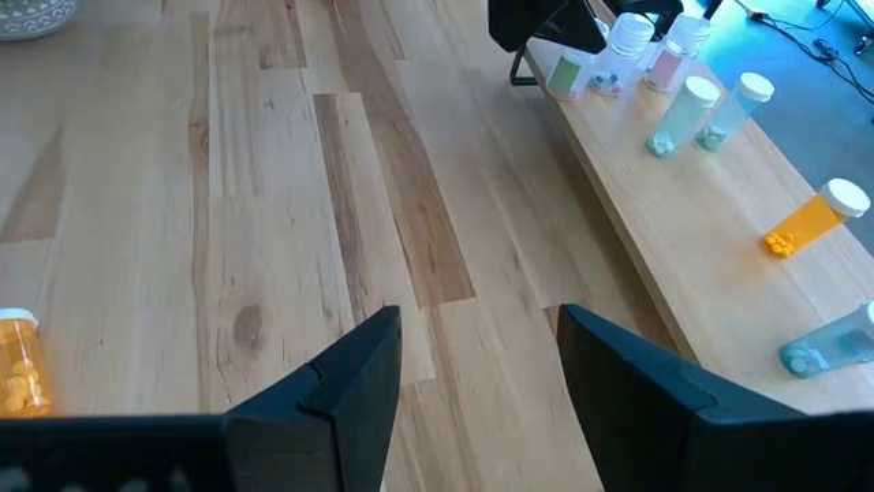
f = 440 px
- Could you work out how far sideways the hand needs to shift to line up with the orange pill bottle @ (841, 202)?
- Around 9.6 in right.
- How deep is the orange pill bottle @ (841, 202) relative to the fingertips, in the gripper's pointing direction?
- Roughly 7.0 in ahead of the tips.
